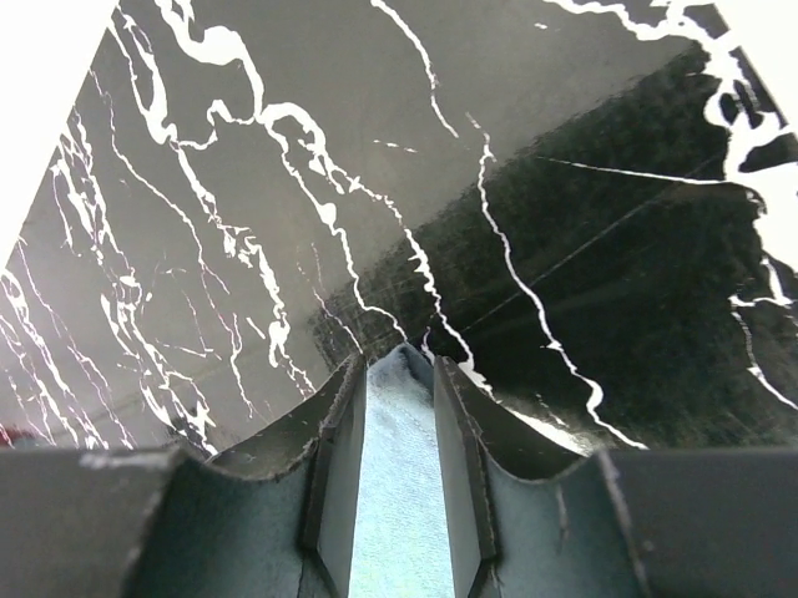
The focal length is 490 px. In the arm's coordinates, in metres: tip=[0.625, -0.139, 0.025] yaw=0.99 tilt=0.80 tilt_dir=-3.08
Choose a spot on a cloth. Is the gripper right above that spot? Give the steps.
Cloth: pixel (400, 555)
Spot straight below the gripper: (415, 357)
Offset right in the image: about -0.009 m
Offset up in the image: about -0.085 m
Image right, in the arm's axes = (cos(yaw), sin(yaw)) = (cos(0.99), sin(0.99)) = (0.549, 0.836)
Image up, in the arm's axes = (-sin(yaw), cos(yaw)) = (-0.836, 0.549)
Move = offset right * image right + offset up * image up = -0.009 * (0.549, 0.836) + (-0.085) * (-0.836, 0.549) = (0.066, -0.054) m
Goal = tip + move = (0.625, -0.139) + (0.066, -0.054) = (0.691, -0.193) m
Length of the move = sqrt(0.066^2 + (-0.054)^2) = 0.085 m
Lined up (within 0.02 m)? 0.085 >= 0.02, so no
